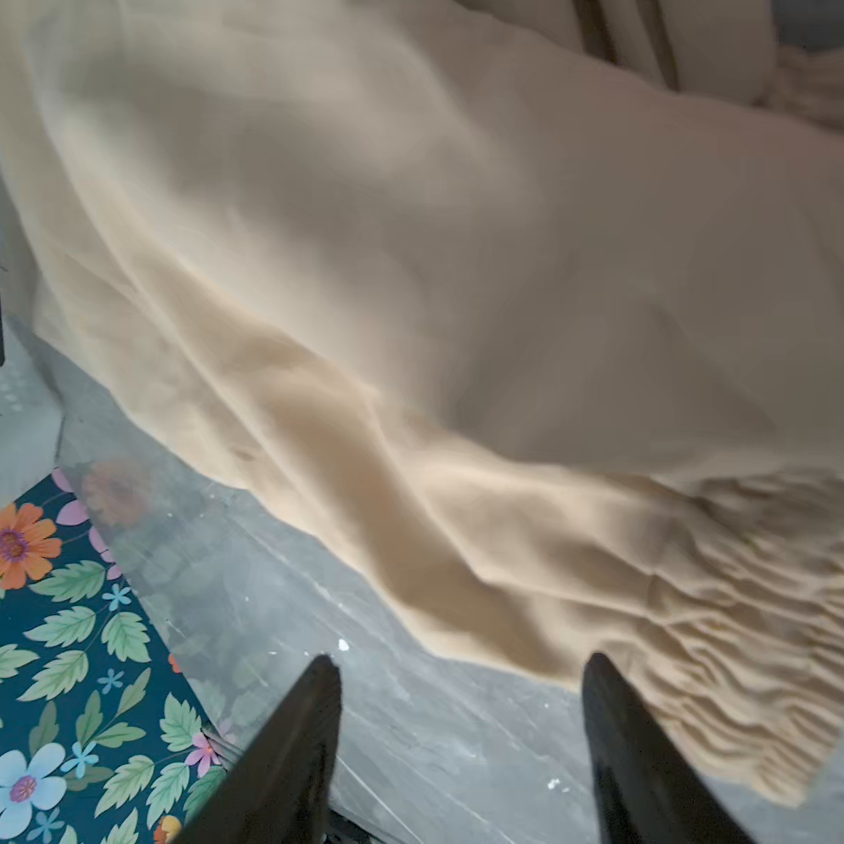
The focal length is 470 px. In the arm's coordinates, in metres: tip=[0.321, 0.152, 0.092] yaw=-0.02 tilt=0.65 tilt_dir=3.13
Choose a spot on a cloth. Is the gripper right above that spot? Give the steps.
Cloth: at (385, 195)
Where the gripper would land: (548, 550)
Offset right in the image ≈ -0.040 m
Offset up in the image ≈ 0.080 m
Image right, in the arm's axes = (cos(yaw), sin(yaw)) = (cos(-0.02), sin(-0.02)) = (1.000, -0.020)
Image up, in the arm's axes = (-sin(yaw), cos(yaw)) = (0.020, 1.000)
Move = offset right × image right + offset up × image up = -0.040 × (1.000, -0.020) + 0.080 × (0.020, 1.000) = (-0.038, 0.081) m
New position = tip + move = (0.321, 0.152) + (-0.038, 0.081) = (0.283, 0.233) m
Distance to move = √((-0.038)² + 0.081²) = 0.089 m
Lined up (within 0.02 m)? 0.089 ≥ 0.02, so no
